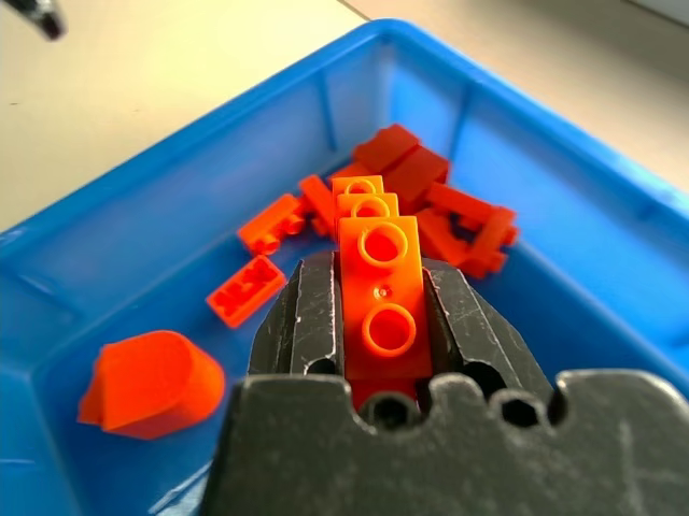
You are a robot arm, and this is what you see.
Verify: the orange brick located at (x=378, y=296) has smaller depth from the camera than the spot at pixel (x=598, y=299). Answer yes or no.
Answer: yes
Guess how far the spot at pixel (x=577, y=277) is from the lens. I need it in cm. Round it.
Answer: Approximately 18 cm.
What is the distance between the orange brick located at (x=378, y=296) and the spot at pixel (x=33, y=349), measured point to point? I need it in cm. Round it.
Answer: 18 cm or so.
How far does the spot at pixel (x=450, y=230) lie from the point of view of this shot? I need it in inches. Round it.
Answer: About 8 in.
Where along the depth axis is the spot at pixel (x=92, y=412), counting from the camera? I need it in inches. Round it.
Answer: 6 in from the camera.
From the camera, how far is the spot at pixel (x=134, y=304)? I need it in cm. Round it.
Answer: Close to 20 cm.
